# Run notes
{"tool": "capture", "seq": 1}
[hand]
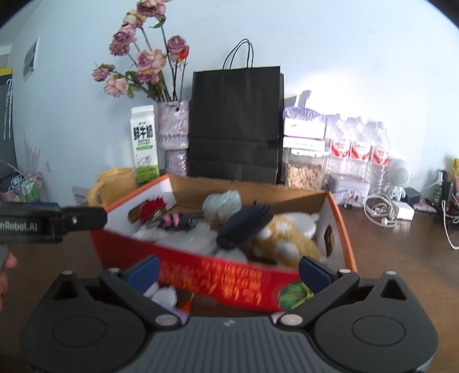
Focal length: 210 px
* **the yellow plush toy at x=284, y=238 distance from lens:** 0.261 m
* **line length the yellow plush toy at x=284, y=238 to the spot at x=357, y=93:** 0.519 m
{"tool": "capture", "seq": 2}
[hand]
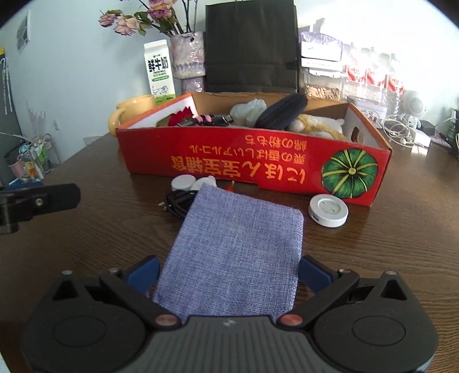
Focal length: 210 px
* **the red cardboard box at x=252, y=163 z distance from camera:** 0.217 m
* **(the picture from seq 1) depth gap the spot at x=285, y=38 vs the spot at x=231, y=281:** 0.269 m
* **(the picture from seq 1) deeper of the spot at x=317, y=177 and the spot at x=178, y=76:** The spot at x=178, y=76
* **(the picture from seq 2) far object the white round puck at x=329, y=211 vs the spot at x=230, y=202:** The white round puck at x=329, y=211
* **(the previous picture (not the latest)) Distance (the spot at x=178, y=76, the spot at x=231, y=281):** 0.678 m
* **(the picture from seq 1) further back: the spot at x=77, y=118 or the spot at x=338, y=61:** The spot at x=77, y=118
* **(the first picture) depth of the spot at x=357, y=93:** 0.469 m
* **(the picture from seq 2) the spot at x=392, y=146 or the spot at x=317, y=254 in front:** The spot at x=317, y=254
